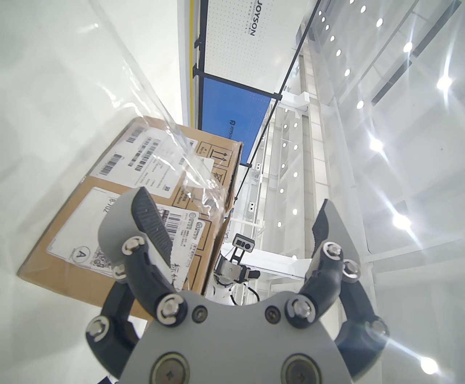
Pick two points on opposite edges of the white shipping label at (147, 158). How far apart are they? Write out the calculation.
Actual size ≈ 9.8 cm
Opposite edges: (112, 148), (184, 169)
Size in pixels = √((184 − 112)² + (169 − 148)²) = 75 px
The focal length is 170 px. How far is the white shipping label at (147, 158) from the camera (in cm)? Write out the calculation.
Depth = focal length × actual size ÷ size in pixels = 170 × 9.8 ÷ 75 = 22.2 cm
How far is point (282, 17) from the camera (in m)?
1.534
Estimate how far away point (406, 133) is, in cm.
404.5
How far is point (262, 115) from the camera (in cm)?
242.3
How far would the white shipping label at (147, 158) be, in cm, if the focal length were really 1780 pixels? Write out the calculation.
Depth = focal length × actual size ÷ size in pixels = 1780 × 9.8 ÷ 75 = 232.6 cm
